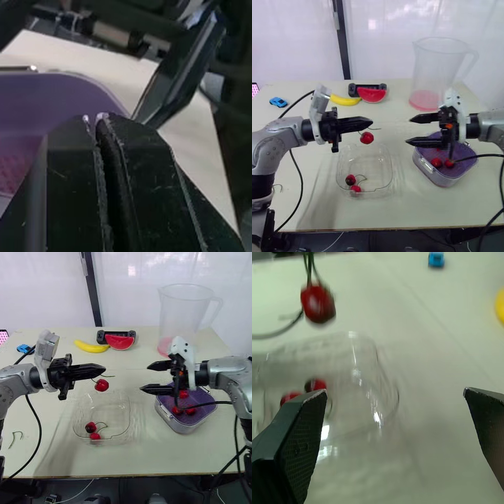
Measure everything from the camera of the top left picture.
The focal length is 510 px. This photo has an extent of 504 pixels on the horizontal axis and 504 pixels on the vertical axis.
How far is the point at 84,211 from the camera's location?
0.065 metres

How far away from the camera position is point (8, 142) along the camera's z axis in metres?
0.412

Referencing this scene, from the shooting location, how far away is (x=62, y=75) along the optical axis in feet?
1.382

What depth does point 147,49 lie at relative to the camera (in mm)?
256

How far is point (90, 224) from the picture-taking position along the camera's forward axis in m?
0.064

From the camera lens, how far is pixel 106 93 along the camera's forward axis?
403 mm

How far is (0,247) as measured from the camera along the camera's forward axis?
2.56 inches
